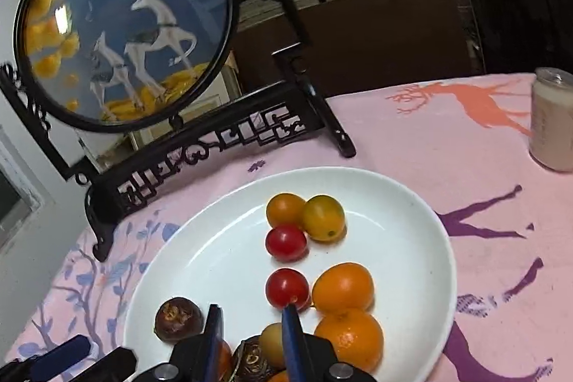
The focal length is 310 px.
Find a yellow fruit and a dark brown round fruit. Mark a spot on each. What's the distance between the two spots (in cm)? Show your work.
Yellow fruit: pixel (345, 285), depth ≈ 17.5 cm
Dark brown round fruit: pixel (179, 319), depth ≈ 22.7 cm
Gap in the image plane ≈ 11.8 cm
Depth gap = 22.7 − 17.5 = 5.2 cm
Distance = √(gap in the image plane² + depth gap²) = √(11.8² + 5.2²) = 12.9 cm
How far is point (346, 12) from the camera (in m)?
0.753
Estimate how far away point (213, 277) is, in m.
0.280
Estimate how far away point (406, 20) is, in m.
0.687
